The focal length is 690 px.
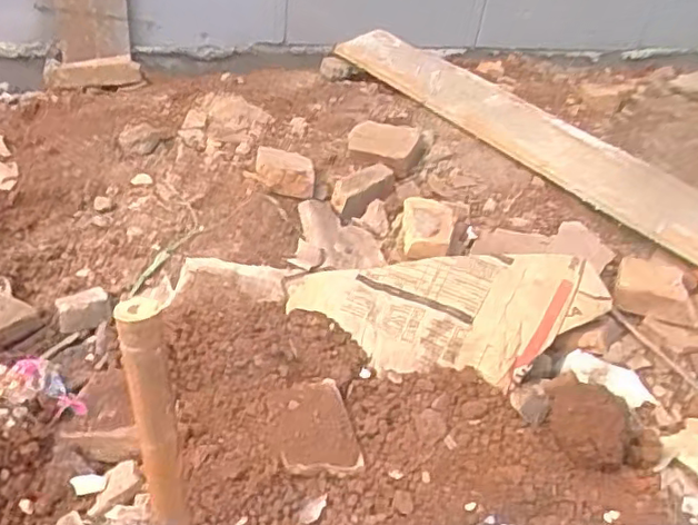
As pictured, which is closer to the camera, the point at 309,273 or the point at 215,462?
the point at 215,462

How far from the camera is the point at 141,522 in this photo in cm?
89.6

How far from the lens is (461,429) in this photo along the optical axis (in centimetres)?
106.8

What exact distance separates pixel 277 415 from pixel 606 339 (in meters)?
0.595

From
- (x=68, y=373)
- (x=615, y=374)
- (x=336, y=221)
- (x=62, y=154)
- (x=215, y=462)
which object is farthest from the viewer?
(x=62, y=154)

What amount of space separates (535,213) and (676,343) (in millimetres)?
367

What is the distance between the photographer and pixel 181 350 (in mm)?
1106

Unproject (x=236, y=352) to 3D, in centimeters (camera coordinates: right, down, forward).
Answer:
(-18.1, 14.4, 110.4)

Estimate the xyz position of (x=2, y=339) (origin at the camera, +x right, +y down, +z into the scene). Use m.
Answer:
(-0.556, 0.124, 1.104)

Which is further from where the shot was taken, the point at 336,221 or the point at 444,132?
the point at 444,132

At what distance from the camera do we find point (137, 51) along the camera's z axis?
205.6 centimetres

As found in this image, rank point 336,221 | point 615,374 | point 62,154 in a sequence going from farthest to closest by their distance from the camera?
1. point 62,154
2. point 336,221
3. point 615,374

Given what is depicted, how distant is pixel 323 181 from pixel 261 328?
0.418 metres

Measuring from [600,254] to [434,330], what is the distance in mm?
426

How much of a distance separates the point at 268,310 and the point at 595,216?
27.89 inches

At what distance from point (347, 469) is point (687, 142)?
1.271 m

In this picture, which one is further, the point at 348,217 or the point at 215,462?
the point at 348,217

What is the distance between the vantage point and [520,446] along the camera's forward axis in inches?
41.88

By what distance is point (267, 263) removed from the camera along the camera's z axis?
127.3cm

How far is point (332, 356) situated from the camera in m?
1.127

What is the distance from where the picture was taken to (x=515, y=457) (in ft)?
3.439

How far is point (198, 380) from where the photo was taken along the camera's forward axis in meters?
1.057

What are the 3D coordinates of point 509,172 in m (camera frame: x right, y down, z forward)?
(0.350, -0.195, 1.497)
